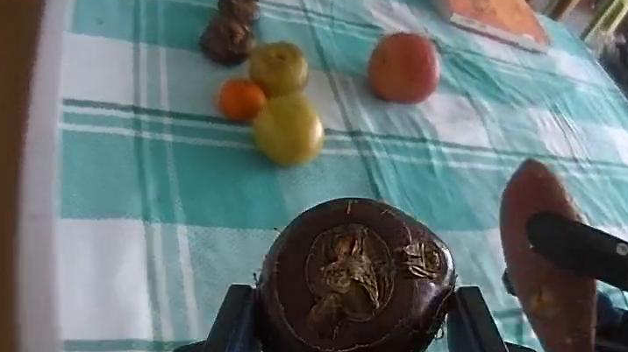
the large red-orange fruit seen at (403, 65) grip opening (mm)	66
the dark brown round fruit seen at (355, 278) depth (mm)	110
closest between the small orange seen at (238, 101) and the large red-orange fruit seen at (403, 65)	small orange
